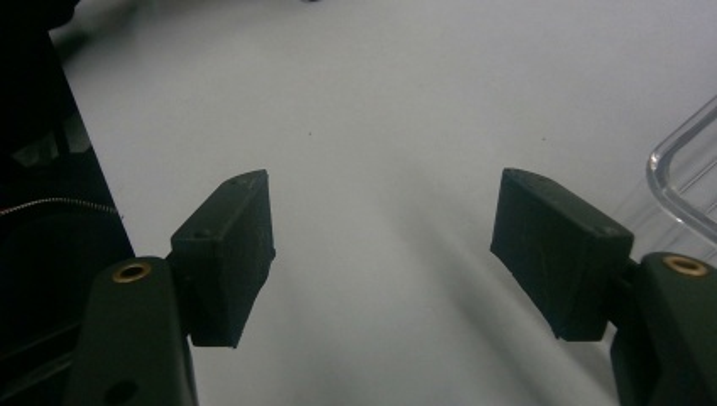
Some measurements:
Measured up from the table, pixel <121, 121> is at 0 millimeters.
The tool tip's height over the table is 46 millimeters.
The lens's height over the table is 150 millimeters.
